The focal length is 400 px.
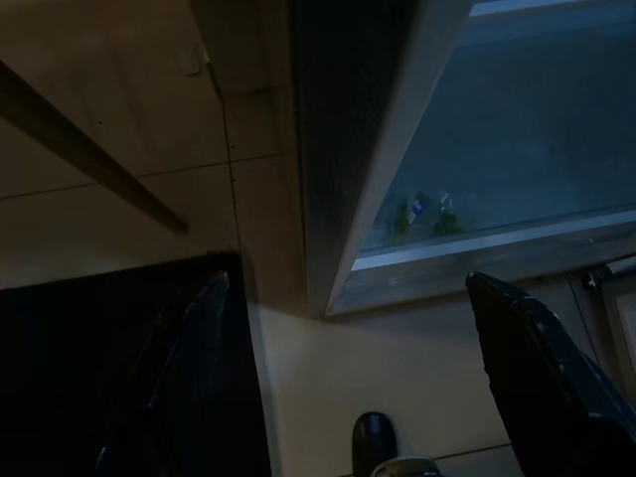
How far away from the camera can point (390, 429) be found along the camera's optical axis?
2.040 feet

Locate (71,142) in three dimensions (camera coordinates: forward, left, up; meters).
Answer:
(0.450, 0.285, 0.110)

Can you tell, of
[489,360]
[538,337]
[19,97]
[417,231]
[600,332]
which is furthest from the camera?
[600,332]

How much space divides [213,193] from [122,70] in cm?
36.3

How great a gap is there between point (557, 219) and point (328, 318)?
0.384 meters

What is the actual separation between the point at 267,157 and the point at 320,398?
1.467 ft

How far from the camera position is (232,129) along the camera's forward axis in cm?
78.7

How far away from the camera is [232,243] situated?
712 millimetres

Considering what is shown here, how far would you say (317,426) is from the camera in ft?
2.074

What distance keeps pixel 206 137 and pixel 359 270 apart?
517mm

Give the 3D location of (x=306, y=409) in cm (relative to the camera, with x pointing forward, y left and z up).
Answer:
(63.9, 2.1, -27.6)

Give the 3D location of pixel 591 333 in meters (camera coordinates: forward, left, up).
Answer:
(0.682, -0.471, -0.164)

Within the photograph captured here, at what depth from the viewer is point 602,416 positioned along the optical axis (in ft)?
0.201

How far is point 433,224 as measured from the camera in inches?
22.83

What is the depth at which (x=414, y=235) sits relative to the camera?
0.574 meters

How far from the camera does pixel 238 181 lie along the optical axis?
29.58 inches

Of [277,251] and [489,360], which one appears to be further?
[277,251]

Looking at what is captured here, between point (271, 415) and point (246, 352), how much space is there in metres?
0.108

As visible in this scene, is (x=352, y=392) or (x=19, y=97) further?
(x=352, y=392)

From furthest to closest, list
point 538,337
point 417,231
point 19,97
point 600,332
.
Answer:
point 600,332
point 417,231
point 19,97
point 538,337

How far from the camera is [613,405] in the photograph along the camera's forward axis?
0.205 feet

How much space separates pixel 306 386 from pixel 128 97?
67.4cm

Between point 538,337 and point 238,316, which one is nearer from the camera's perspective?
point 538,337
